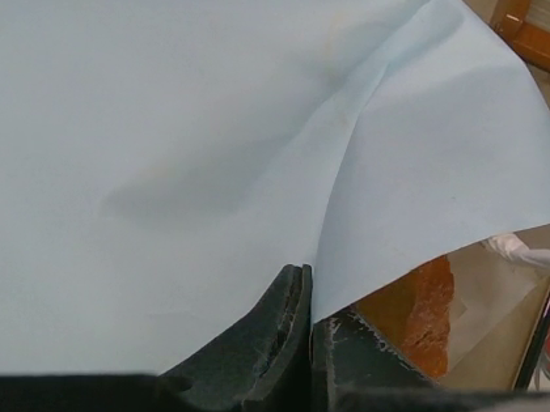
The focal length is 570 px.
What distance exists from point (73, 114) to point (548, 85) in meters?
0.279

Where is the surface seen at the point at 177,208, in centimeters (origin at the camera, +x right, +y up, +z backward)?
(-3.8, -0.1, -23.4)

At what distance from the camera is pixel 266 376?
7.9cm

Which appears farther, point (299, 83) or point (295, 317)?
point (299, 83)

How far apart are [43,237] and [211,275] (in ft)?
0.242

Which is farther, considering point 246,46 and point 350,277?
point 246,46

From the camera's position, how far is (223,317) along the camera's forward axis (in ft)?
0.722

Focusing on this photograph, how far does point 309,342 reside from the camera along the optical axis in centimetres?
9.4

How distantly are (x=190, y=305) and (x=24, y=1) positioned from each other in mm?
161

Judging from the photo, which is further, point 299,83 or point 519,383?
point 519,383

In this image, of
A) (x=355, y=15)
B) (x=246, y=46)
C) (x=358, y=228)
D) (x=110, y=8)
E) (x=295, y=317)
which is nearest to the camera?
(x=295, y=317)

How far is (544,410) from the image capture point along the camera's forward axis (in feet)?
0.103

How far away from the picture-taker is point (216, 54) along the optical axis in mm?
240

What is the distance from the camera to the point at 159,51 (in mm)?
248

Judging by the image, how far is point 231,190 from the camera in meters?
0.229

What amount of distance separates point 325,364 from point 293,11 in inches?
7.15

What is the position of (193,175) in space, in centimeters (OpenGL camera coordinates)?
(-3.2, 1.2, -23.3)

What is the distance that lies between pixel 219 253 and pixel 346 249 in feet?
0.343

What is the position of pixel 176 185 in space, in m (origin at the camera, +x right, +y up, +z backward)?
(-0.039, 0.009, -0.234)

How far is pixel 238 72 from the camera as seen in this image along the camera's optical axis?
0.235 meters

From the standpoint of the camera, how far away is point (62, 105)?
0.830 feet

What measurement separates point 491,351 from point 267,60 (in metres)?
0.194

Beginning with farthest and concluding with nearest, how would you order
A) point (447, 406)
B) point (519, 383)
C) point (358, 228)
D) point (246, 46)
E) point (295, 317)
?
point (519, 383) > point (246, 46) > point (358, 228) > point (295, 317) > point (447, 406)
